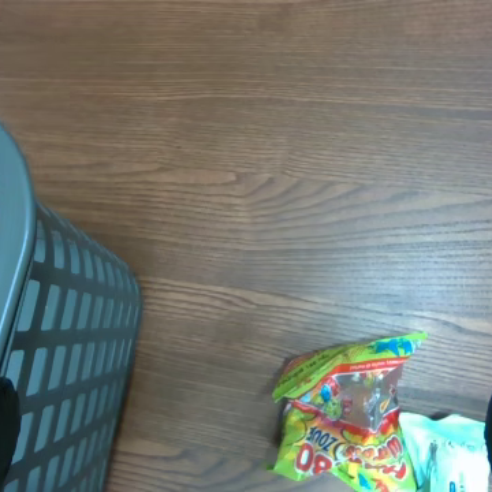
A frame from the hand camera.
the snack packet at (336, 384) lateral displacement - Right 3 inches
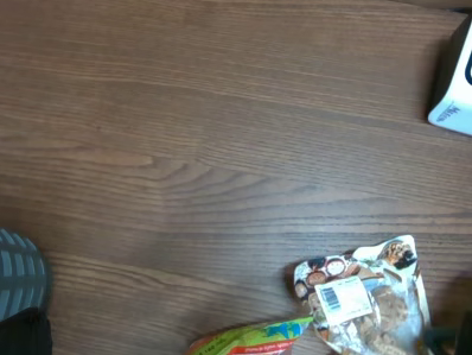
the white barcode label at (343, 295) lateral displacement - Right 4 inches
